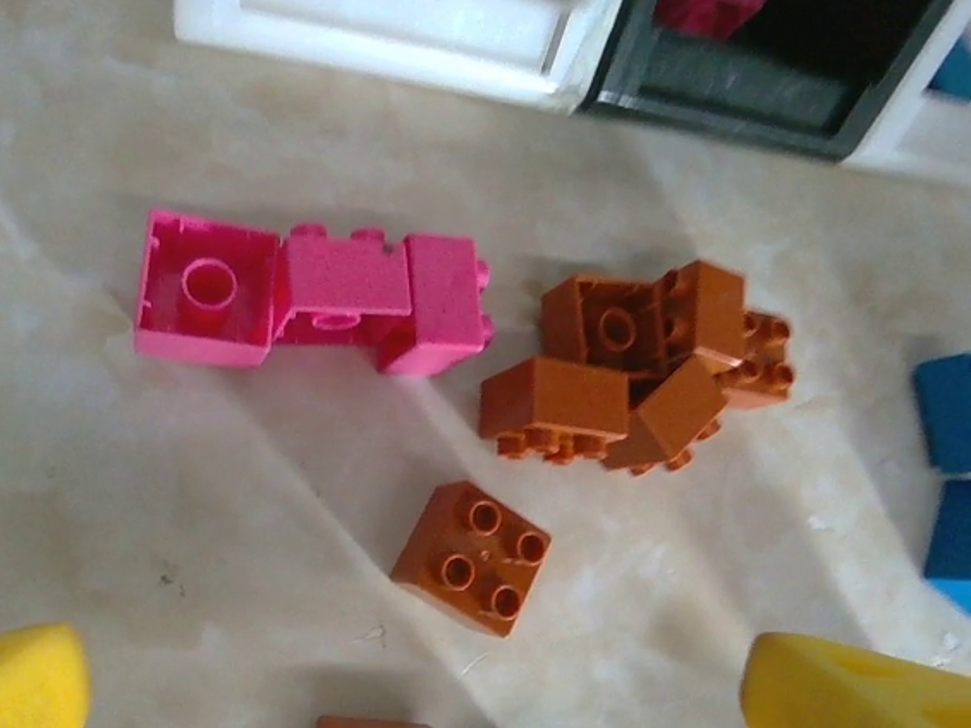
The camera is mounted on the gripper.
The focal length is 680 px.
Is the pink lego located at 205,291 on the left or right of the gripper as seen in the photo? left
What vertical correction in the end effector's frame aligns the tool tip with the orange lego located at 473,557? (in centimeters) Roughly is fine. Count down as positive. 4
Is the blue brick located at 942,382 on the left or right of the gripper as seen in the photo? right
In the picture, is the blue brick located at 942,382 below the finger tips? no
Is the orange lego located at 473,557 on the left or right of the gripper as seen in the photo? right
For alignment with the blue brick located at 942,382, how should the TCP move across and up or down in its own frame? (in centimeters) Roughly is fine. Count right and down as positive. (22, 4)
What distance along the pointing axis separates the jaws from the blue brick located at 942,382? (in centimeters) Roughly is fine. 19
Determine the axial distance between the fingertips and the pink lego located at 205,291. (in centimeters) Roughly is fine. 9
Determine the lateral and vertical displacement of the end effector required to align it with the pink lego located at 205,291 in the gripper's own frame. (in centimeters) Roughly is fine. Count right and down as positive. (-5, -3)
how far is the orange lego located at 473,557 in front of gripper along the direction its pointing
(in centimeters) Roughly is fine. 8
